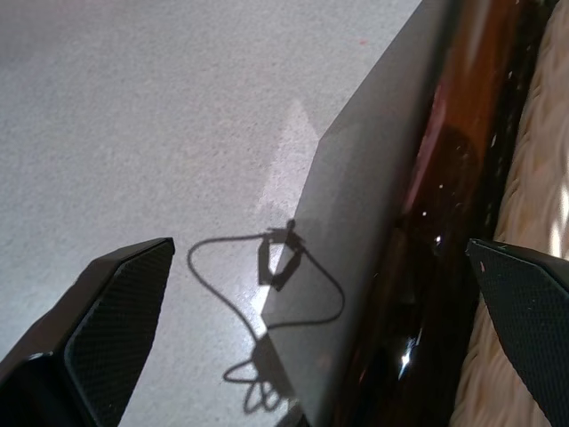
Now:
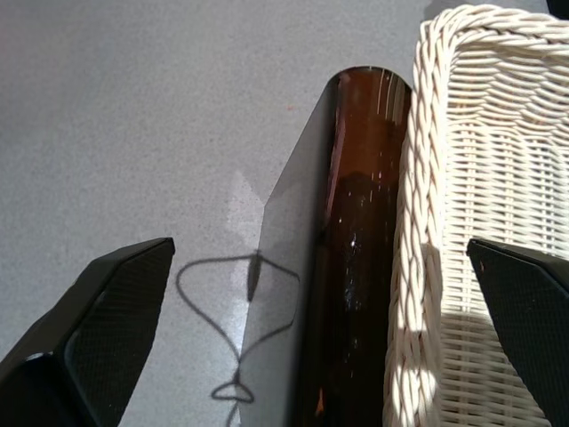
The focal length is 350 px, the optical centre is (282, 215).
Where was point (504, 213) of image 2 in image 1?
out of view
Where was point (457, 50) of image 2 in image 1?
out of view
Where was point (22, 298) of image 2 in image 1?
[64, 192]
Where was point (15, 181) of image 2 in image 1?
[71, 76]
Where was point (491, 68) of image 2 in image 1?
out of view
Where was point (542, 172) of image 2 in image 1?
out of view
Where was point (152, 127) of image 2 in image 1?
[214, 41]
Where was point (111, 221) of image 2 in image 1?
[160, 130]
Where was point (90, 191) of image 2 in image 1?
[142, 97]
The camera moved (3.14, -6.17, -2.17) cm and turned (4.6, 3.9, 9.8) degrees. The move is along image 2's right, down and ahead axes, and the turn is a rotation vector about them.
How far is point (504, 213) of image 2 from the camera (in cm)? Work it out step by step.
Match in image 1: out of view, so can't triangulate
Depth by eye ~ 20.1 cm
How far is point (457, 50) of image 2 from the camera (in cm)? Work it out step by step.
Match in image 1: out of view, so can't triangulate
Depth by eye ~ 15.8 cm
